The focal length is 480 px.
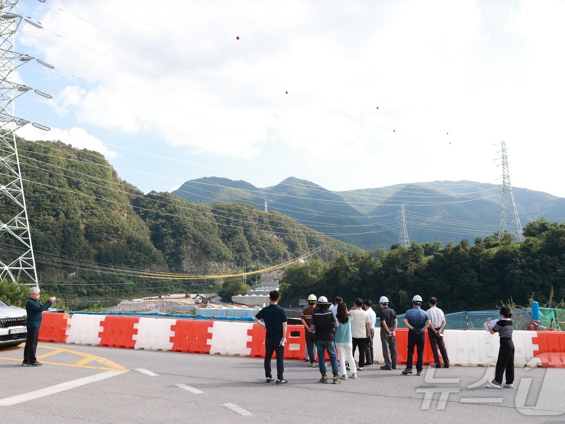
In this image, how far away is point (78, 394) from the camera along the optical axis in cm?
766

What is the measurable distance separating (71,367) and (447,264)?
72.8m

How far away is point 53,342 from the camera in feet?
48.8

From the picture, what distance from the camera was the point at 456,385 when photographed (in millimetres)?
9017

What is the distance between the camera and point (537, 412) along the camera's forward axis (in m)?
6.99

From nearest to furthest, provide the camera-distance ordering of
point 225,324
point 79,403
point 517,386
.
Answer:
point 79,403 < point 517,386 < point 225,324

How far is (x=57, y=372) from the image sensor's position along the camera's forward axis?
951 cm

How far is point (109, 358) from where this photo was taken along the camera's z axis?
11516mm

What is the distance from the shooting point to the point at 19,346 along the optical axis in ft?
42.7

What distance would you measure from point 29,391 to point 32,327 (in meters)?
2.75

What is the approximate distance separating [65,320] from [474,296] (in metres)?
66.9

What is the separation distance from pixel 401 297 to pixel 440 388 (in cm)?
7279

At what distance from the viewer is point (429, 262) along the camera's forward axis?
78435mm

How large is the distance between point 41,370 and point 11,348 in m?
3.60

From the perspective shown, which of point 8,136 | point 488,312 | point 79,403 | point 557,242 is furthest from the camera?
point 557,242

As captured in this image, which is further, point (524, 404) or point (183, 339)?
point (183, 339)

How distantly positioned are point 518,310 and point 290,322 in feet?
31.7

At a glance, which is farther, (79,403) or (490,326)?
(490,326)

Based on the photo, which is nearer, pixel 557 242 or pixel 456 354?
pixel 456 354

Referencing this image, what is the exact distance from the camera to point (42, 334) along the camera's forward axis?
15247 mm

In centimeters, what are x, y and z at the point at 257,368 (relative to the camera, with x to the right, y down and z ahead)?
(-55, 350, 1072)

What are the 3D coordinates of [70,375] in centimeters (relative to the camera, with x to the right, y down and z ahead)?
(-408, 314, 919)

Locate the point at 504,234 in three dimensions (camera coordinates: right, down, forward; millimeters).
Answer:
(37041, 3704, 80159)
